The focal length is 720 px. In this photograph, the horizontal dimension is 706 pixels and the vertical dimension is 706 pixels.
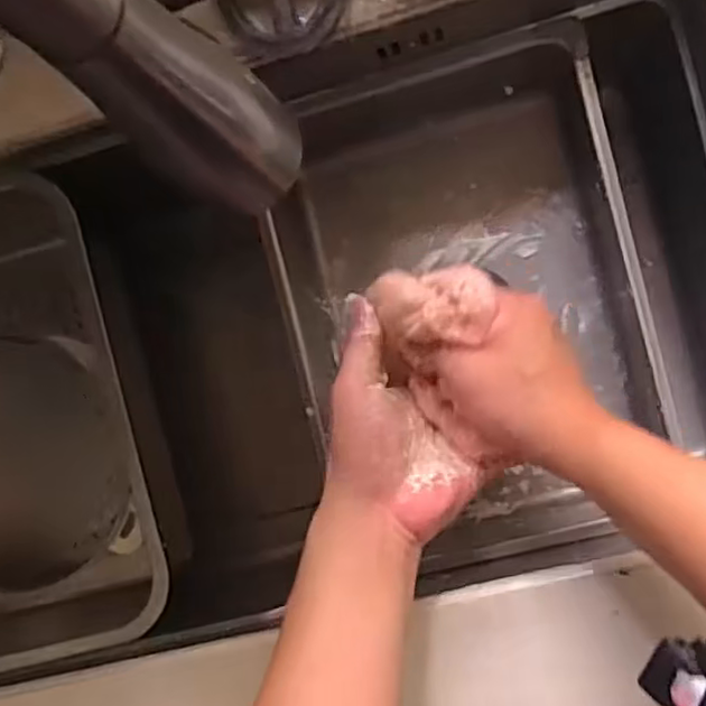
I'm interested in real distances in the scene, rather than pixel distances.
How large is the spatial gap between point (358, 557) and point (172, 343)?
36.3 centimetres

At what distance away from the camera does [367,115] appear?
609 mm

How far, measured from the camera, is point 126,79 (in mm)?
203

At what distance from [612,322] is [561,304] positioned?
44mm

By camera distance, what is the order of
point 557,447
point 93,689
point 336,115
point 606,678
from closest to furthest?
point 557,447 → point 606,678 → point 93,689 → point 336,115

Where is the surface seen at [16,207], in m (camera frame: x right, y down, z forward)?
(-0.307, -0.132, 0.715)

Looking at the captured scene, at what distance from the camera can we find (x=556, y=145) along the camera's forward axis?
1.866 ft

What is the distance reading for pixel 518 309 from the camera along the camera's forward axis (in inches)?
16.13

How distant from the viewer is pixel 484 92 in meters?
0.580

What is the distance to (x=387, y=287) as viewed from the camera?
0.417 meters

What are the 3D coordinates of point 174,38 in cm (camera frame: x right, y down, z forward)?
(-4.8, -8.6, 21.2)

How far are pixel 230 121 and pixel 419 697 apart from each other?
1.201 feet

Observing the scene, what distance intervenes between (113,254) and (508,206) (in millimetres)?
329

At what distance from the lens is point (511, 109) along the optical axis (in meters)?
0.577

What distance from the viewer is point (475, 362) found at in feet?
1.297

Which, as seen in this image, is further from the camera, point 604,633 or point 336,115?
point 336,115

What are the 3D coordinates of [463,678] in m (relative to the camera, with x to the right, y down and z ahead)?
(0.070, 0.206, 0.441)

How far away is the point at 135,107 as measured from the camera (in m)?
0.211

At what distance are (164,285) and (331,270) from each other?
160mm

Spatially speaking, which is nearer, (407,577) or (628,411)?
(407,577)

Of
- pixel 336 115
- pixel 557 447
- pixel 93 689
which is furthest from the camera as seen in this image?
pixel 336 115

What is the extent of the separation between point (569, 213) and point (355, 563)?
0.347 m

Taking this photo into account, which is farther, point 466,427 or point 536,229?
point 536,229
